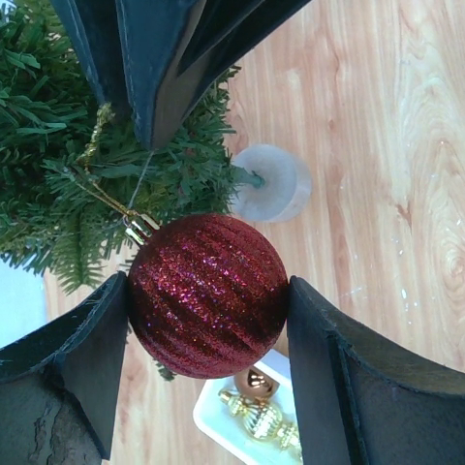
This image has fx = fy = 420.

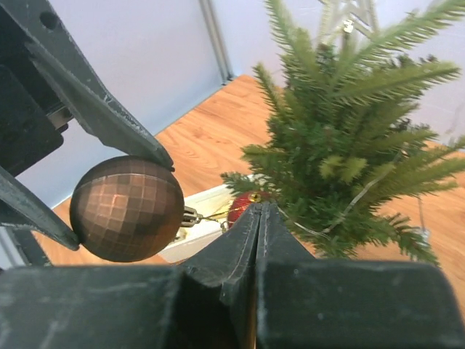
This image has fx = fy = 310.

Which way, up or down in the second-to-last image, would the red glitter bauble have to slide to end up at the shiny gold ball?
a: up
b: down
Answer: b
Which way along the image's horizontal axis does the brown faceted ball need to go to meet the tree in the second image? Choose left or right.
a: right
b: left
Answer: a
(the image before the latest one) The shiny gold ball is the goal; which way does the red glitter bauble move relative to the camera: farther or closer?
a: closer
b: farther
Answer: b
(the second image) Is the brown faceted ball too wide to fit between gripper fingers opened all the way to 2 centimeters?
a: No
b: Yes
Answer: b
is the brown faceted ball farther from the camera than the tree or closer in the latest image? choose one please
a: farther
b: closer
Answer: b
